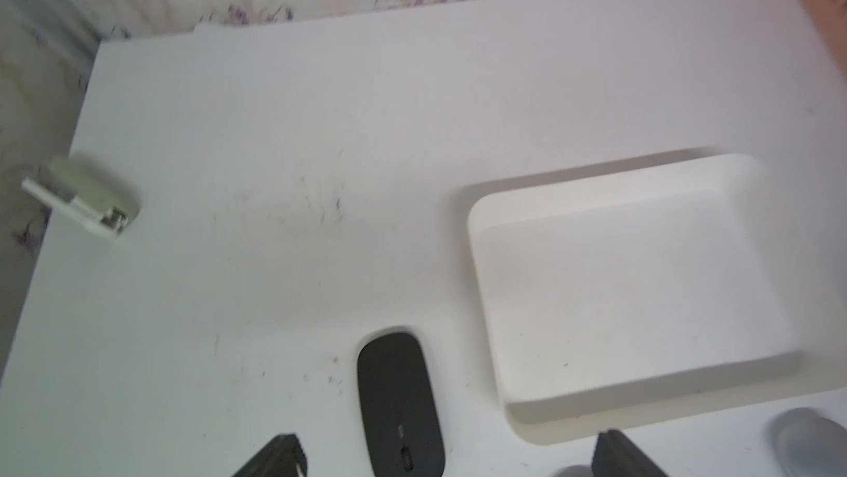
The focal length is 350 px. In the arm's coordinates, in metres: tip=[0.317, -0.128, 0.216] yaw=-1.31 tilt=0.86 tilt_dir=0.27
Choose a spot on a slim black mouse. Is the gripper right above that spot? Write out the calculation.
Slim black mouse: pixel (400, 412)
Spot straight below the gripper: (456, 419)
Error right in the picture ≈ -0.044 m
Error up in the picture ≈ 0.005 m
Picture right, in the arm's axes = (cos(yaw), sin(yaw)) = (cos(-1.31), sin(-1.31)) = (0.258, -0.966)
Picture up, in the arm's axes = (-sin(yaw), cos(yaw)) = (0.966, 0.258)
Move = error right × picture right + error up × picture up = -0.044 × (0.258, -0.966) + 0.005 × (0.966, 0.258) = (-0.007, 0.044) m
New position = tip + move = (0.317, -0.128) + (-0.007, 0.044) = (0.310, -0.084) m
Distance to move = √((-0.007)² + 0.044²) = 0.045 m
Lined up (within 0.02 m)? 0.045 ≥ 0.02, so no
